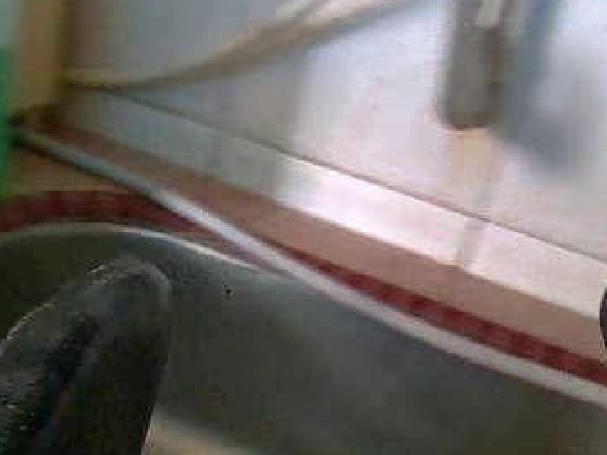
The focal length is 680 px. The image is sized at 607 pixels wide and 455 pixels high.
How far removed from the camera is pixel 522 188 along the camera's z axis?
414 mm

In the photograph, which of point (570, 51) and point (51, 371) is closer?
point (51, 371)

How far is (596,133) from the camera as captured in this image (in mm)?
392

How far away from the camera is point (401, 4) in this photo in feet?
1.350

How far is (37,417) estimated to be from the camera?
0.062 metres

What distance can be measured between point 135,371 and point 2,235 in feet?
1.012

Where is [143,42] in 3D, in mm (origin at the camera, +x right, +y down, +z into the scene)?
(-111, -129, 480)

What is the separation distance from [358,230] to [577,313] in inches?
5.90

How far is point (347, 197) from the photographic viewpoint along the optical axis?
455mm

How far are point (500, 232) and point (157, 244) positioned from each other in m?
0.213

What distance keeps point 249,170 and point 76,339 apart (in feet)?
1.334

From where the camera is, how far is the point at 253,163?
1.553 feet

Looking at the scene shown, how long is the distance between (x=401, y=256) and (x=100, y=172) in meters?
0.199

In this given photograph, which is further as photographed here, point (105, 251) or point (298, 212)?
point (298, 212)

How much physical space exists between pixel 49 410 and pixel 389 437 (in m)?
0.344

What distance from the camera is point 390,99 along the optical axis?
16.92 inches

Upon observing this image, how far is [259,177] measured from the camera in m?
0.474

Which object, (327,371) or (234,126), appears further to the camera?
(234,126)

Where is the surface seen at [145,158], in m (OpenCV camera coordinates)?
(-0.113, -0.049, 0.491)

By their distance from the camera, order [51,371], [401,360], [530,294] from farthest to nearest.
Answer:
1. [530,294]
2. [401,360]
3. [51,371]

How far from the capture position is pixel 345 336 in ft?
1.234

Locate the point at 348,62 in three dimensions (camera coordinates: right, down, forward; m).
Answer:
(0.029, -0.105, 0.433)

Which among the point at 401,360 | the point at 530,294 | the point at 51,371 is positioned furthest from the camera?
the point at 530,294
